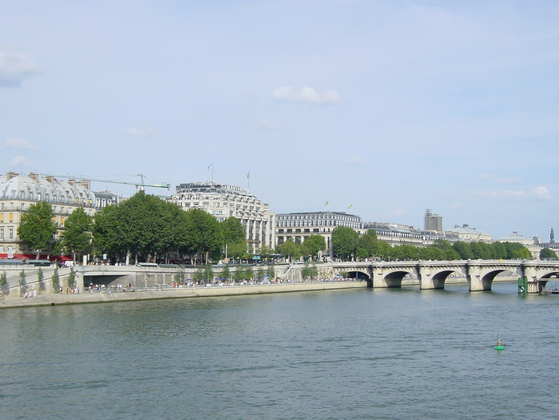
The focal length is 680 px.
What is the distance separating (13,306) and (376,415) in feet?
165

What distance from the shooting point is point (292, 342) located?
50301mm

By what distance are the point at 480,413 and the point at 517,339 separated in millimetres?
22650

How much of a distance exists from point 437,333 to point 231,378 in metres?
23.8

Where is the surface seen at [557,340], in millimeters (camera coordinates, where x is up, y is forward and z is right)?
(-10065, 51446, 21438)

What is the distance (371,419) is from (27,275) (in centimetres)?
5837

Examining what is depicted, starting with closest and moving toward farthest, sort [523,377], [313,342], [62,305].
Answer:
[523,377]
[313,342]
[62,305]

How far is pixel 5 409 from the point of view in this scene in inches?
1244

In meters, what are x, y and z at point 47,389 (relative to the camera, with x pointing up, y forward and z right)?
(-9.27, 35.08, -12.02)

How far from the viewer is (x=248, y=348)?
47.2m

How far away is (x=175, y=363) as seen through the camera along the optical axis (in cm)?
4172

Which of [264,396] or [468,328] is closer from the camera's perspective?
[264,396]

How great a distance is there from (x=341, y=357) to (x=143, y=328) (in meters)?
19.5

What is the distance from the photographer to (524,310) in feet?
251

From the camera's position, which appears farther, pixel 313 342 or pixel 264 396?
pixel 313 342

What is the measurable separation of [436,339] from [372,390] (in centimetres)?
1867

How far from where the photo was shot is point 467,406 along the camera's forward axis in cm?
3255

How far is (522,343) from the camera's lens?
50566mm

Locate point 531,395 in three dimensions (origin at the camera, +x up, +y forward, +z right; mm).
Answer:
(-9586, 34482, 12993)

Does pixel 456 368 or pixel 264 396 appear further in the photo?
pixel 456 368

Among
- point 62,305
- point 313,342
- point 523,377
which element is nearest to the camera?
point 523,377

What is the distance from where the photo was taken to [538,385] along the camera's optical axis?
120 ft

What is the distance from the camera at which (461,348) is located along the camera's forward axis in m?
48.1
